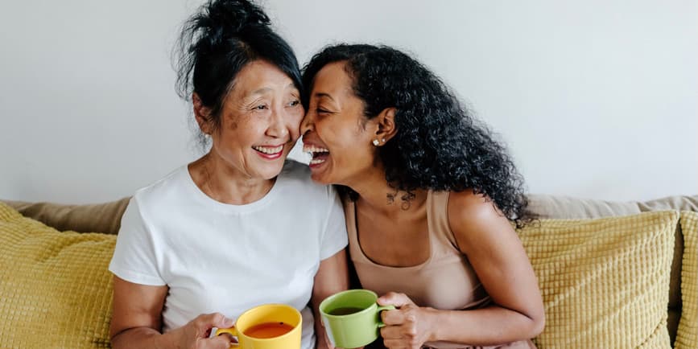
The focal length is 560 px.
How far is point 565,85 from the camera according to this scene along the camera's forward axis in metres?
1.93

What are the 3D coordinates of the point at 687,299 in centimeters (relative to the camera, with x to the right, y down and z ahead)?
(94, 35, 156)

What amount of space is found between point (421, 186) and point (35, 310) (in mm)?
1091

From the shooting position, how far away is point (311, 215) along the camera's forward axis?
1449 millimetres

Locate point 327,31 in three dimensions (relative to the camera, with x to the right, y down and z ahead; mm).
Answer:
(-73, -482, 1895)

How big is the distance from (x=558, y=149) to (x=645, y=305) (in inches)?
26.9

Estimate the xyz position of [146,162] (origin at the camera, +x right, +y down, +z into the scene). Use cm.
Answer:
(-74, -5, 206)

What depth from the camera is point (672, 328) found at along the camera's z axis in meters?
1.64

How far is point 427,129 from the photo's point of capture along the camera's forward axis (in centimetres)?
135

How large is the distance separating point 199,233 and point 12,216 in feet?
2.75

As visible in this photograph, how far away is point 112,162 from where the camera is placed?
2068 mm

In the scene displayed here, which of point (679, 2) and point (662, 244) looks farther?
point (679, 2)

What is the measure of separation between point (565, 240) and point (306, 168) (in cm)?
77

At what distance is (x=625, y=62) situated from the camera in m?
1.90

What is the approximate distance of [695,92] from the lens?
1.92m

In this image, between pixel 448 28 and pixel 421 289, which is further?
pixel 448 28

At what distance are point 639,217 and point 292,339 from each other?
1057 mm

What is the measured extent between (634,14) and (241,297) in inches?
60.8

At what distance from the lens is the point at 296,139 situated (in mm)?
1337

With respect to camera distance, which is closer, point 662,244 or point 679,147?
point 662,244

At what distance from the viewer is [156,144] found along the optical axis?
2041mm
